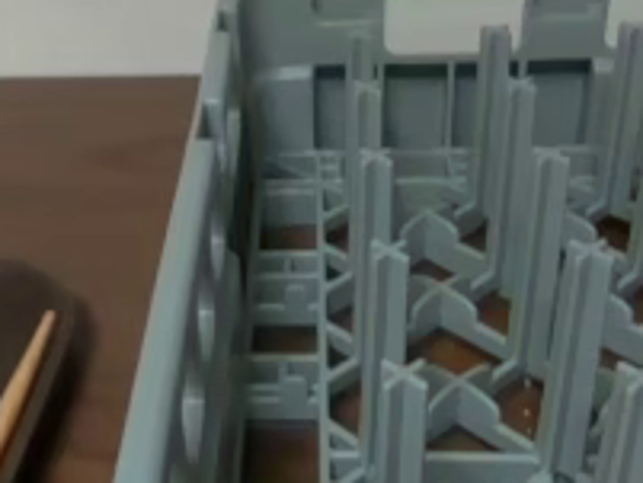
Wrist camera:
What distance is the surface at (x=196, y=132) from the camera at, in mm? 332 mm
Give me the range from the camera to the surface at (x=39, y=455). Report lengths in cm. 34.4 cm
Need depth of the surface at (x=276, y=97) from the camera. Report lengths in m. 0.472 m
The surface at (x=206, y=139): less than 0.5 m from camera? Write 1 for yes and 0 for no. 1
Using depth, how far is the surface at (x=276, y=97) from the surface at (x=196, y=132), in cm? 14.5 cm
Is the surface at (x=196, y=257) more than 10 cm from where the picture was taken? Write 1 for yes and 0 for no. 1
